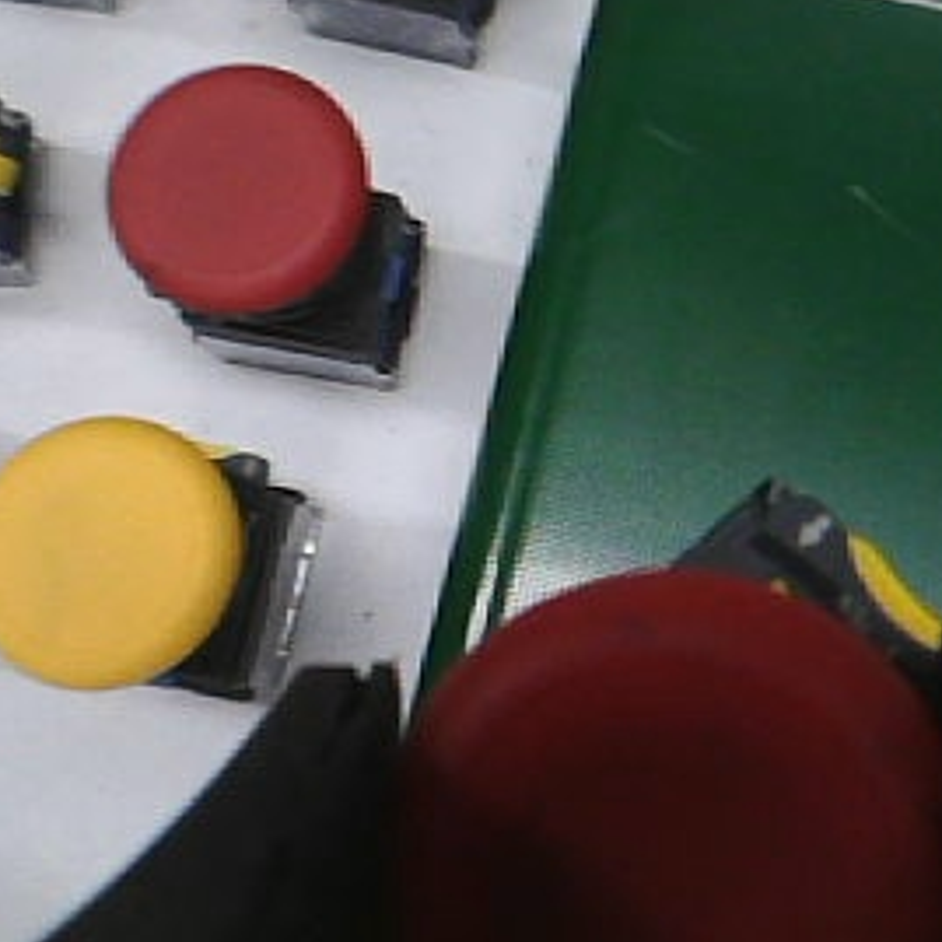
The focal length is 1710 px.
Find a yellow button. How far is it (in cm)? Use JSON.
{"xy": [103, 537], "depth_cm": 23.8}
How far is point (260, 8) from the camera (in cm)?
33.4
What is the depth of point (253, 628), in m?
0.28
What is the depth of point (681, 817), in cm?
10.7
